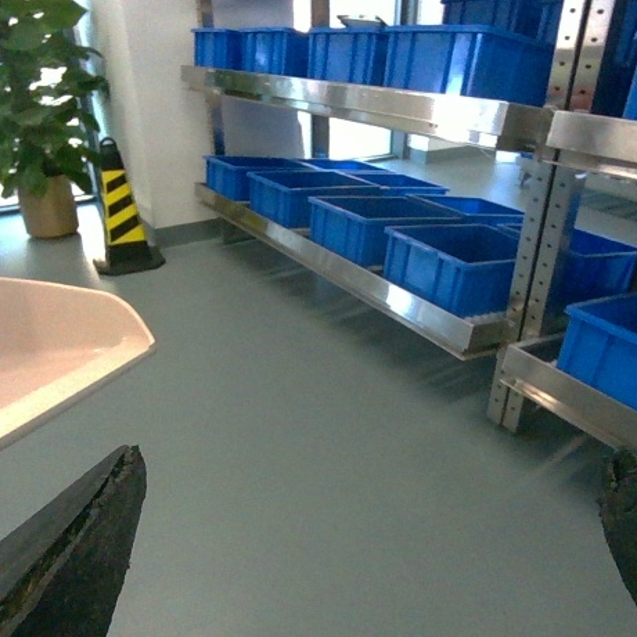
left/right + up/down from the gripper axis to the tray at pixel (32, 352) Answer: 164 mm left, 84 mm down
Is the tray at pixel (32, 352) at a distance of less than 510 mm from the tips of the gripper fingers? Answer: yes
